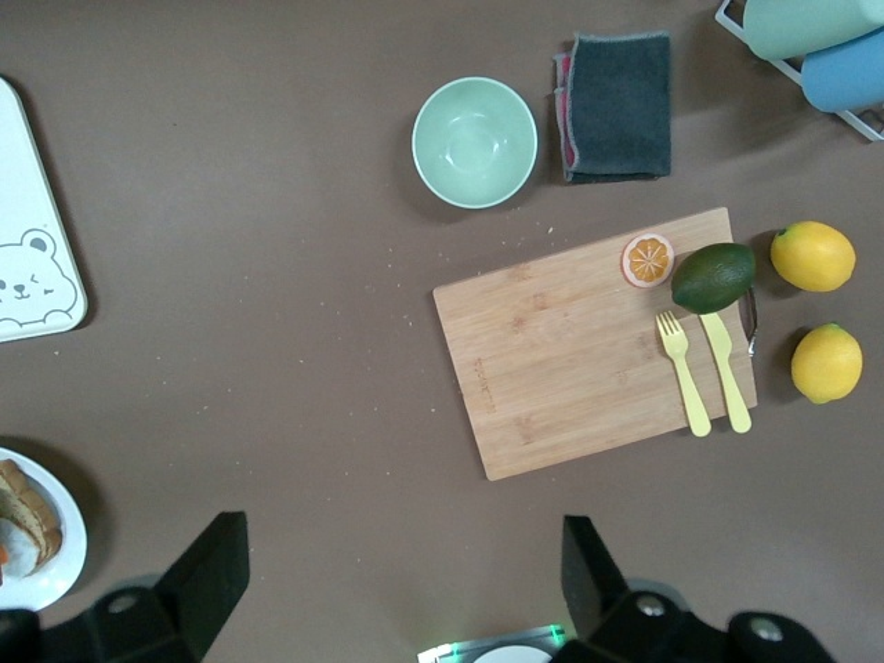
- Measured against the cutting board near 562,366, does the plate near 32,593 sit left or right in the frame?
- left
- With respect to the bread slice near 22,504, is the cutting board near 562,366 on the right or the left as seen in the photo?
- right
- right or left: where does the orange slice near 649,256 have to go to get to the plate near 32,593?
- left
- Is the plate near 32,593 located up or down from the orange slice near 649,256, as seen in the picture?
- down
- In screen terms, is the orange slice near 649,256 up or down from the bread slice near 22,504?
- up
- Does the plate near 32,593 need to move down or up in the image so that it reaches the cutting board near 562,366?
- up
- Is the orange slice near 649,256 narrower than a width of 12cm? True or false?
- true
